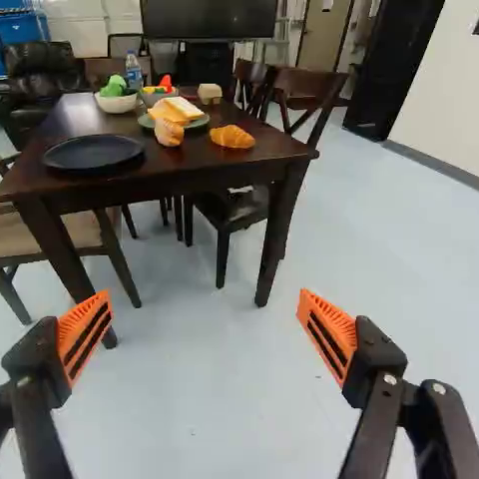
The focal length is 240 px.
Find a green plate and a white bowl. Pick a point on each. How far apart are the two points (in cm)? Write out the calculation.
Green plate: pixel (146, 120), depth ≈ 83.0 cm
White bowl: pixel (110, 104), depth ≈ 90.7 cm
Difference across the image ≈ 18.9 cm
Depth difference = 90.7 - 83.0 = 7.7 cm
Distance = √(difference across the image² + depth difference²) = √(18.9² + 7.7²) = 20.4 cm
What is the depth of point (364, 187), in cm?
204.8
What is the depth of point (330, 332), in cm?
13.6
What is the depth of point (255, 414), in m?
0.807
